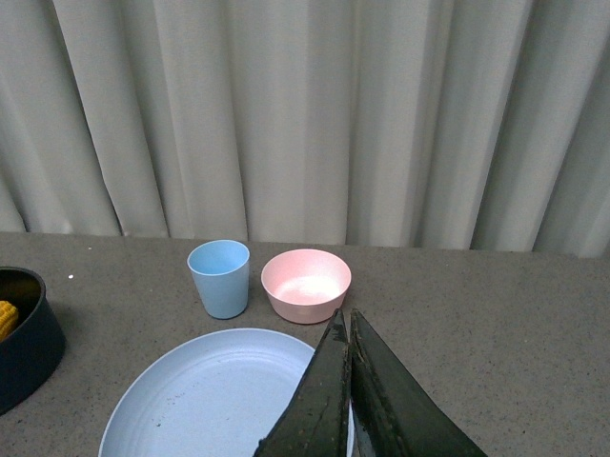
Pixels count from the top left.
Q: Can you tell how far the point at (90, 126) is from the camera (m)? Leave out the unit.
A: 0.552
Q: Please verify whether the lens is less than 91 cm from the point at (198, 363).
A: Yes
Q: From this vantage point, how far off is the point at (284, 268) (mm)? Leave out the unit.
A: 551
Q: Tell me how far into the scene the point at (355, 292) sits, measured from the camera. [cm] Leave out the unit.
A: 54.8
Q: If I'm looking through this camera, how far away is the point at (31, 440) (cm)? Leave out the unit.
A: 36.5
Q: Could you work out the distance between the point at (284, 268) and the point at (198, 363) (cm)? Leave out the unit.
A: 18.2
